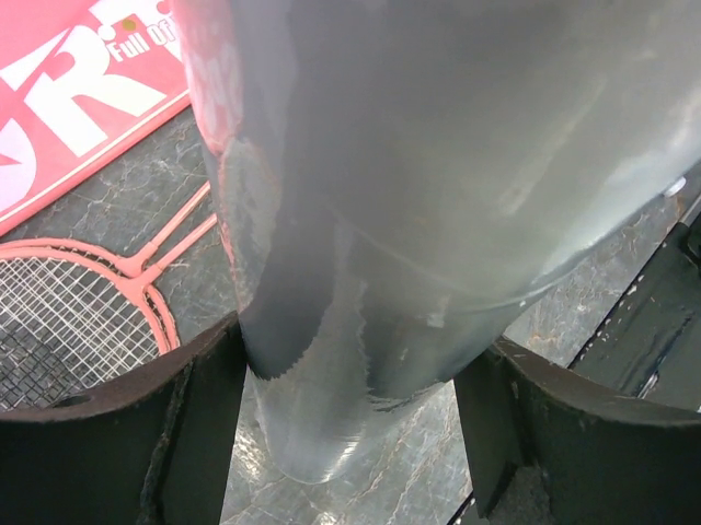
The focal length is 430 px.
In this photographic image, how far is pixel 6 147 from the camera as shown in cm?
32.3

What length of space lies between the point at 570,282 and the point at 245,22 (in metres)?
0.410

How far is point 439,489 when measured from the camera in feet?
1.110

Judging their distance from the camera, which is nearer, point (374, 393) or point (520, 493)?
point (520, 493)

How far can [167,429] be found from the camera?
0.081 meters

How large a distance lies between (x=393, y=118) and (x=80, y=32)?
16.61 inches

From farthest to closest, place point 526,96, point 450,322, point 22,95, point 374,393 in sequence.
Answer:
1. point 22,95
2. point 374,393
3. point 450,322
4. point 526,96

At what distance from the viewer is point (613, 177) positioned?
0.054 meters

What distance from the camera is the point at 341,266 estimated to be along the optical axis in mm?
66

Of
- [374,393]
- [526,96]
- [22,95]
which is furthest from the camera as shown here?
[22,95]

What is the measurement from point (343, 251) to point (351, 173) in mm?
14

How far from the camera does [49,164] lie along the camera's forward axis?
326mm

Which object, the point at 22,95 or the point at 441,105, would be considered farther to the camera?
the point at 22,95

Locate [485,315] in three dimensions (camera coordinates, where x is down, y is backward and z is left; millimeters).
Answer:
(9, -78, -23)

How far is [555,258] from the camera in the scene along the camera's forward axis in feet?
0.213

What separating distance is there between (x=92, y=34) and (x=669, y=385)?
0.591 meters

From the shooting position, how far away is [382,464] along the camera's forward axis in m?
0.335

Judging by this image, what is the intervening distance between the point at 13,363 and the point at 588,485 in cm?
36.1

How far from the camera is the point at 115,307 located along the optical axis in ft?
1.032

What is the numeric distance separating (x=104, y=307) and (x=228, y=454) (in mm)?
245

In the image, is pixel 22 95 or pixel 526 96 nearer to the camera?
pixel 526 96

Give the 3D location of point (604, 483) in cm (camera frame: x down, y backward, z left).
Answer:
(3.1, -6.0, -3.5)

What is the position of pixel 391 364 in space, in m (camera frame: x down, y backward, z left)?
(0.022, -0.092, -0.007)
